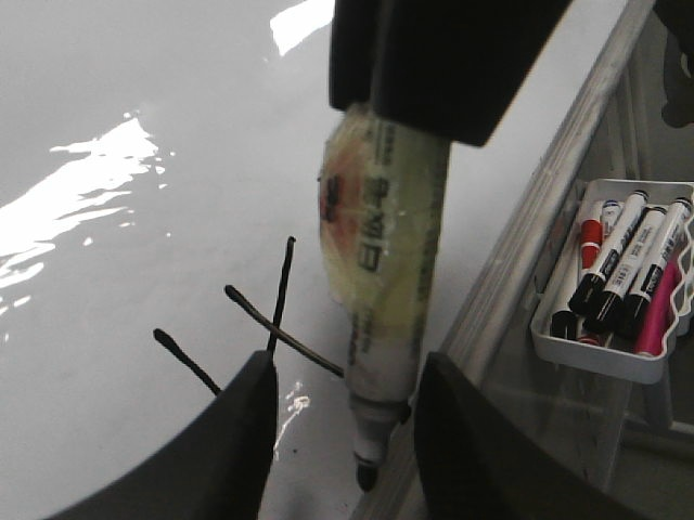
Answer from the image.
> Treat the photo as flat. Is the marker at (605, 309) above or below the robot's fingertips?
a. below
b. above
b
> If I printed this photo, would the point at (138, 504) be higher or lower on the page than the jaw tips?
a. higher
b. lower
b
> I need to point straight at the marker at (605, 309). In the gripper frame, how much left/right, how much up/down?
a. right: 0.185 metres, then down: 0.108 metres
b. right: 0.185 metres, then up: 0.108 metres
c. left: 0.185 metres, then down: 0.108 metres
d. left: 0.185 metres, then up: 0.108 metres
a
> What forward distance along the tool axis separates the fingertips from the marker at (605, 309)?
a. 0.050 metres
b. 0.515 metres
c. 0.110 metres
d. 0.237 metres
d
